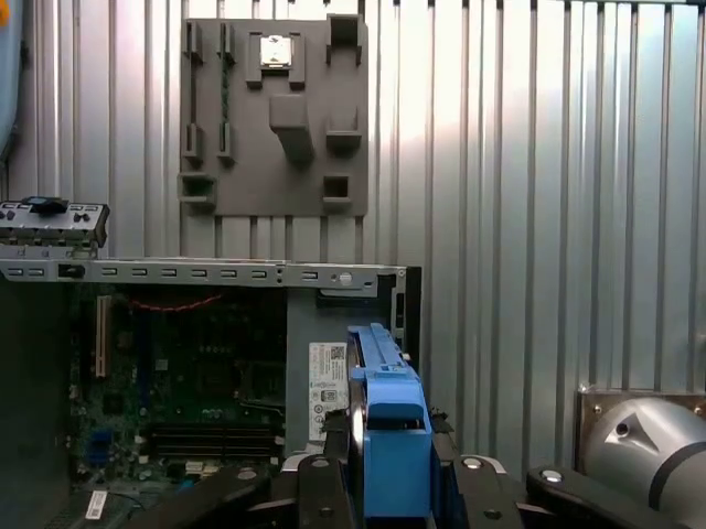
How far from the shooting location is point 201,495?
0.095 metres

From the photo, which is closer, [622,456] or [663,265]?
[622,456]

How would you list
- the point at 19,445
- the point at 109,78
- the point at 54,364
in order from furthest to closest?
the point at 109,78
the point at 54,364
the point at 19,445

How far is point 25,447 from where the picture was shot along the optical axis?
40.8cm

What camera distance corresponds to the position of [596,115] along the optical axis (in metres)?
0.502

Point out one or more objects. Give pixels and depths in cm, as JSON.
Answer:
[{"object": "disk", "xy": [387, 424], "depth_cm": 13.5}]

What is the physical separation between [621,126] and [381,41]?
0.971ft

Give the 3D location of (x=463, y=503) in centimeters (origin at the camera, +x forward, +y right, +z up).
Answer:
(9.5, 2.4, -5.1)

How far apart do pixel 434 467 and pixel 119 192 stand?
48.0 centimetres

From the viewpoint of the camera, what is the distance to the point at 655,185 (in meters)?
0.506

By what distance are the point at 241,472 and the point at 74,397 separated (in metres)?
0.468

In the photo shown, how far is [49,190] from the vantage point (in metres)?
0.482

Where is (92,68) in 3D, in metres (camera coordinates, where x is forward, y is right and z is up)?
(0.480, -0.290, 0.224)

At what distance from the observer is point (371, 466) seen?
12.9cm

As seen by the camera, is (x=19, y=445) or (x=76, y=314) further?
(x=76, y=314)

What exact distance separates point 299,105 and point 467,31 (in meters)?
0.268

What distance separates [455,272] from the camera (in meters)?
0.500

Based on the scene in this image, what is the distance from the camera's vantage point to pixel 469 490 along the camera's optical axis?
3.87 inches
